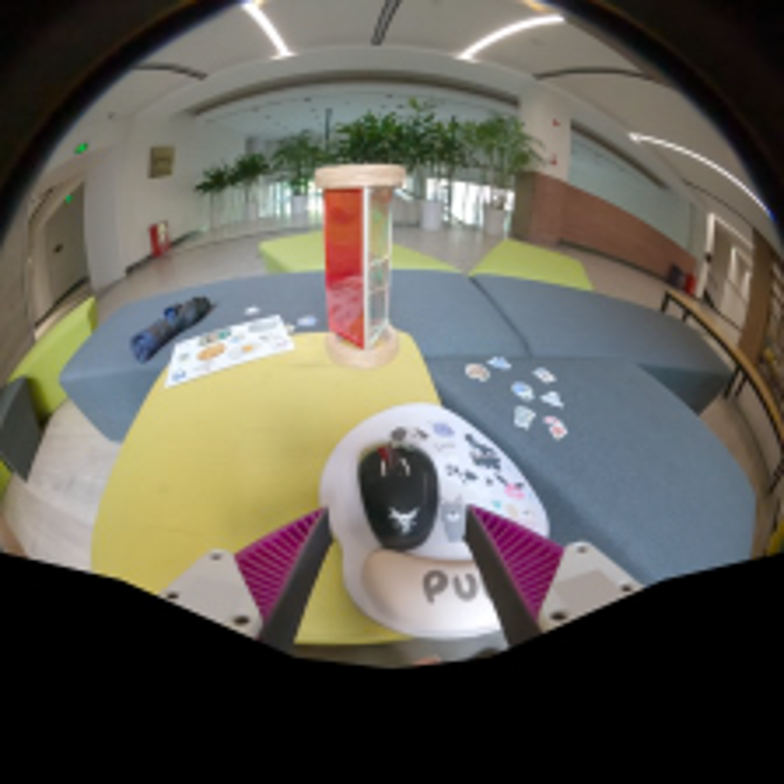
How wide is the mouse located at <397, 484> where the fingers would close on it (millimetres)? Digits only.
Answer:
56
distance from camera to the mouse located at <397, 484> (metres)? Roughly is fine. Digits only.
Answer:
0.23
